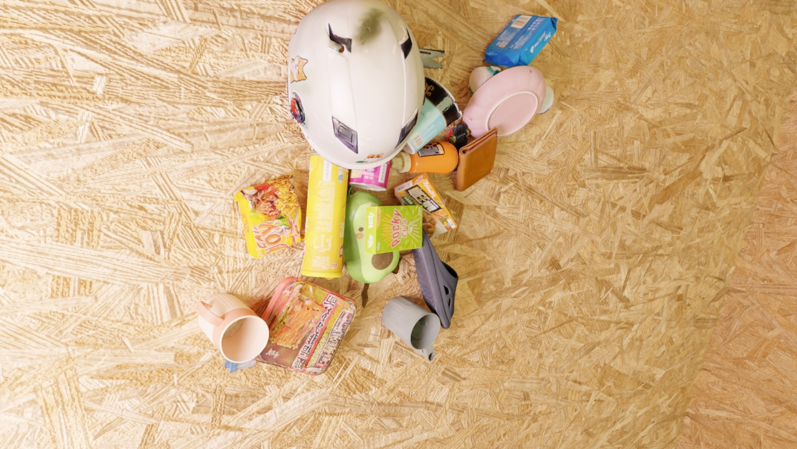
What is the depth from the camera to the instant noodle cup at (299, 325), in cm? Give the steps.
Edges: (319, 285), (286, 368)
Physical size parallel to the image plane ~ 16.4 cm
Size in the image = sqrt((319 - 286)**2 + (368 - 285)**2) = 89 px
Focal length ~ 570 px
Distance = focal length * physical size / size in the image = 570 * 16.4 / 89 = 105.0 cm
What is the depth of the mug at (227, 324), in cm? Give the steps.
Edges: (210, 297), (258, 355)
Physical size parallel to the image plane ~ 12.4 cm
Size in the image = sqrt((258 - 210)**2 + (355 - 297)**2) = 75 px
Distance = focal length * physical size / size in the image = 570 * 12.4 / 75 = 94.2 cm
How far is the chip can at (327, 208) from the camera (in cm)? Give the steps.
Edges: (329, 161), (319, 277)
Physical size parallel to the image plane ~ 20.3 cm
Size in the image = sqrt((329 - 319)**2 + (277 - 161)**2) = 116 px
Distance = focal length * physical size / size in the image = 570 * 20.3 / 116 = 99.8 cm
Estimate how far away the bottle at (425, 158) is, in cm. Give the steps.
Edges: (393, 160), (458, 159)
Physical size parallel to the image plane ~ 13.0 cm
Size in the image = sqrt((458 - 393)**2 + (160 - 159)**2) = 65 px
Distance = focal length * physical size / size in the image = 570 * 13.0 / 65 = 114.0 cm
